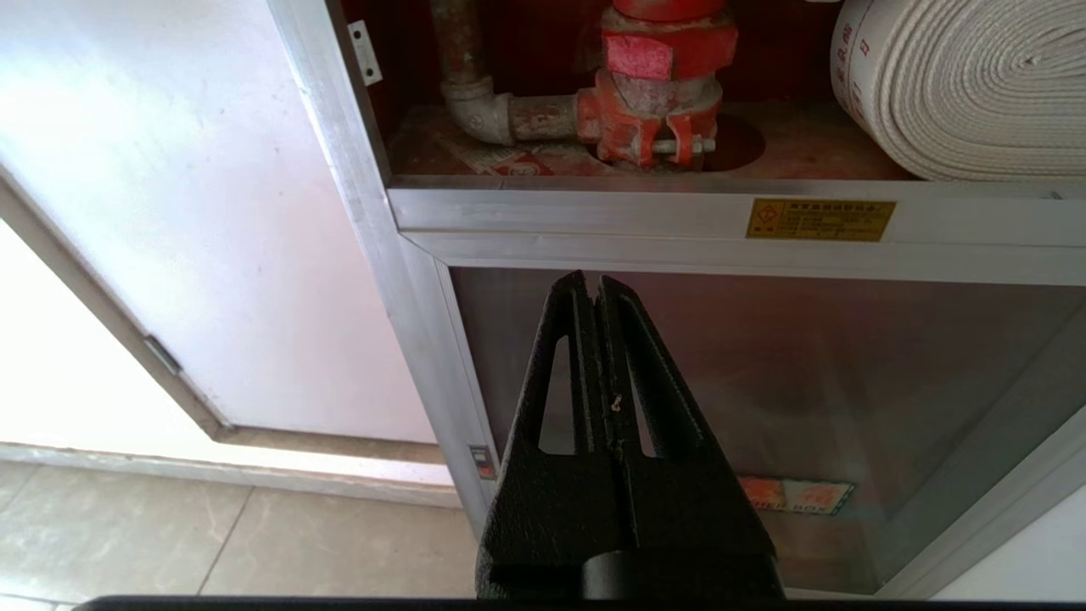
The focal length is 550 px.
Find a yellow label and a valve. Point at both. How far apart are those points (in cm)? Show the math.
Yellow label: pixel (819, 219), depth ≈ 36.6 cm
Valve: pixel (661, 75), depth ≈ 35.3 cm
Offset in the image plane ≈ 14.1 cm
Depth offset = 36.6 - 35.3 = 1.3 cm
Distance = √(offset in the image plane² + depth offset²) = √(14.1² + 1.3²) = 14.2 cm
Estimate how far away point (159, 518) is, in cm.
122.6
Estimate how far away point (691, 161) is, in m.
0.38
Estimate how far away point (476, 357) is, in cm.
52.6
